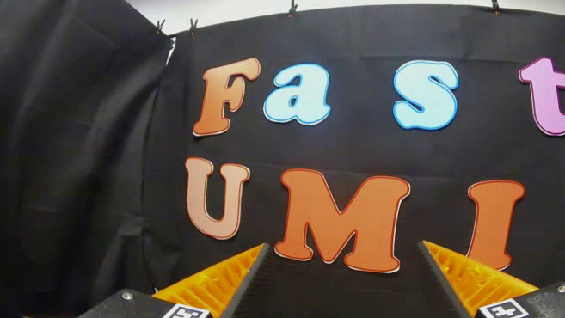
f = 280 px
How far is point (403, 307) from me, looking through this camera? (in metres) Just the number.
0.597

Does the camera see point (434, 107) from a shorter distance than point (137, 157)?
Yes

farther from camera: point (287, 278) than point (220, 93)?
No

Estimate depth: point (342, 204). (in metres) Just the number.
0.727

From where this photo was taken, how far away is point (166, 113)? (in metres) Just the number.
1.165

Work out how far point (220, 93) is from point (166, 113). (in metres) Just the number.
0.306

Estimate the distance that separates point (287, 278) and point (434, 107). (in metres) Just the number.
0.704

